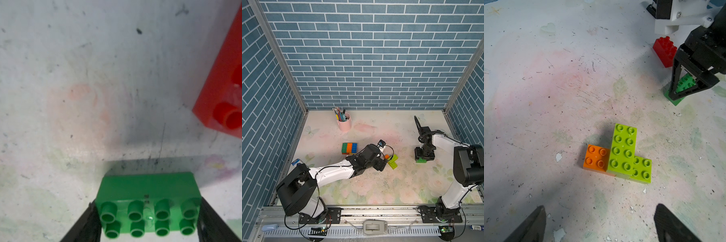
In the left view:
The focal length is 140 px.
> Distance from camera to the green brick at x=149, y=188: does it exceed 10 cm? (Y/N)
N
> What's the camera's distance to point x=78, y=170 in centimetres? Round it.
10 cm
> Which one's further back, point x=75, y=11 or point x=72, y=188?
point x=72, y=188
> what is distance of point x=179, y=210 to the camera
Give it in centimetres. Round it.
8 cm
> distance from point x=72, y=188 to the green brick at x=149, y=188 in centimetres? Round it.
6 cm
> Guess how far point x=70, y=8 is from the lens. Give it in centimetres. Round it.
7 cm
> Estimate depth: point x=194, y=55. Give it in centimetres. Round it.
6 cm
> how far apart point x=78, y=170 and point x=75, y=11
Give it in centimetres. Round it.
9 cm
